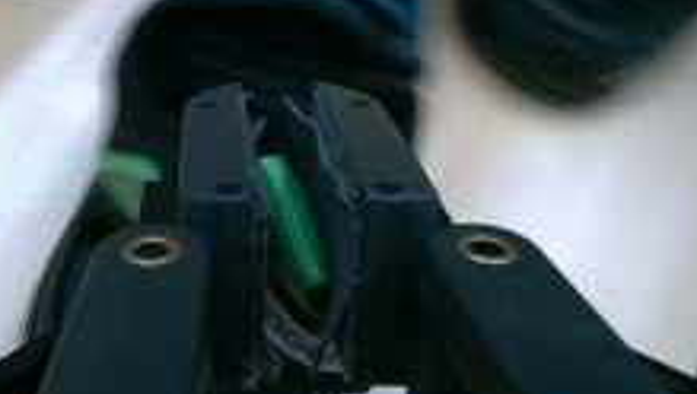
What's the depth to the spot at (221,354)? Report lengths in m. 0.086
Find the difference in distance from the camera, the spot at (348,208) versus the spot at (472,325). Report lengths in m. 0.024
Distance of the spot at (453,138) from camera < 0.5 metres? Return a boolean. true
